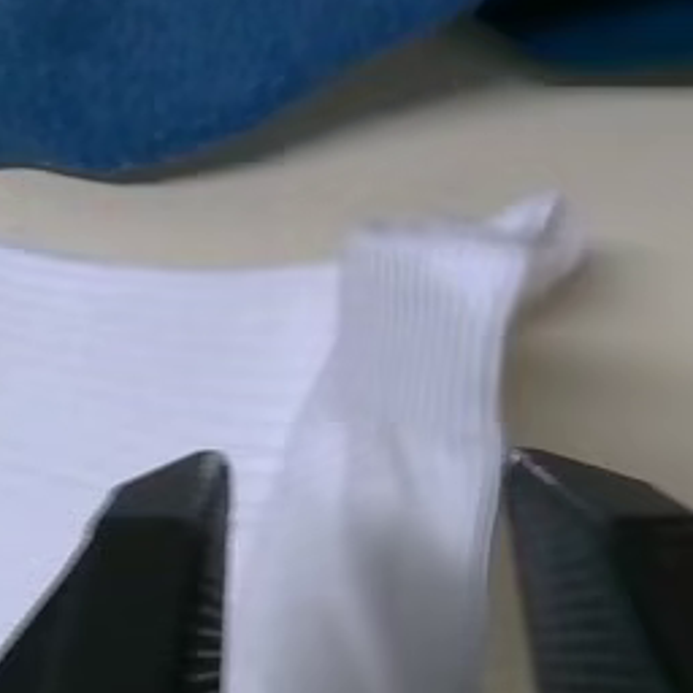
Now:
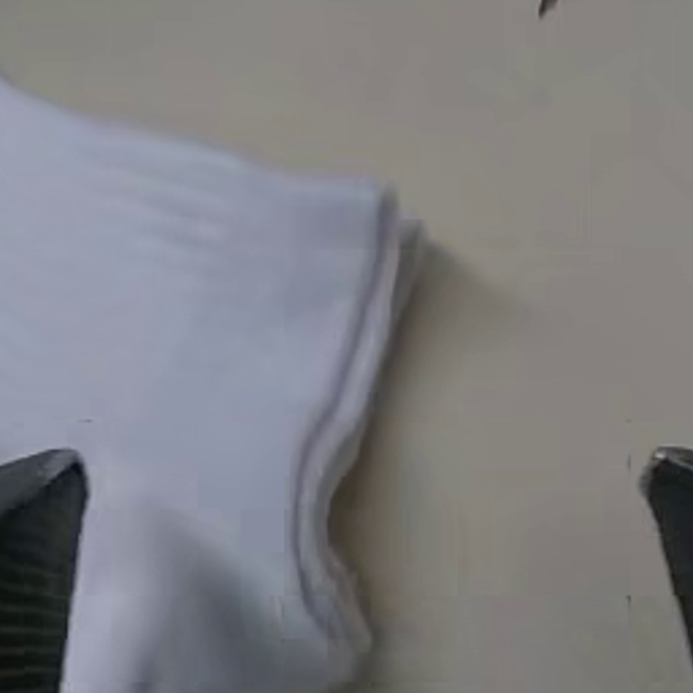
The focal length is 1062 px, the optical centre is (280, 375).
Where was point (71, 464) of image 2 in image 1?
on the gripper
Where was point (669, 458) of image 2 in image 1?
on the gripper
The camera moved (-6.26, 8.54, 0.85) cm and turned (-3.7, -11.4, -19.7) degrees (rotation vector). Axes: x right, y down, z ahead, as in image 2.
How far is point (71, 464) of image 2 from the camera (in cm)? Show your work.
Same point in image 1: it moves with the camera, so can't triangulate
Depth by eye ≈ 10.3 cm
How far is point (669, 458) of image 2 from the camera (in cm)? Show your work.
Same point in image 1: it moves with the camera, so can't triangulate
Depth by eye ≈ 10.4 cm
